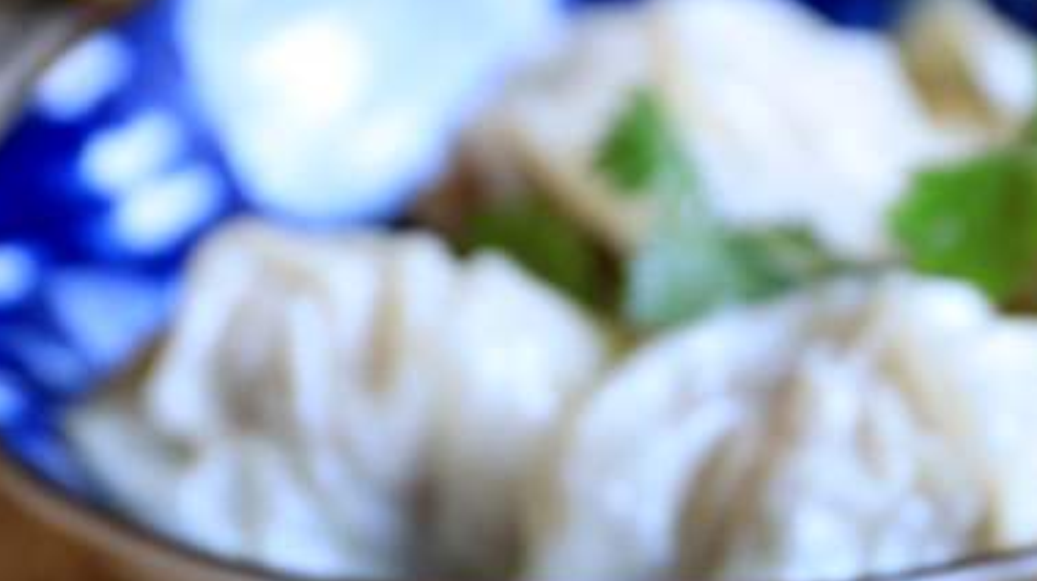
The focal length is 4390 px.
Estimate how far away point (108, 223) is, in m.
0.488
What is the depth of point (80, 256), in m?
0.482
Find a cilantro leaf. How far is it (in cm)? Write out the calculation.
Position in the image: (689, 231)
Edges: (604, 135), (755, 302)
Apparent size = sqrt((755 - 604)^2 + (302 - 135)^2) = 225 px
Physical size ≈ 2.3 cm
Distance from the camera = focal length * physical size / apparent size = 4390 * 2.3 / 225 = 44.9 cm
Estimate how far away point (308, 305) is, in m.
0.443
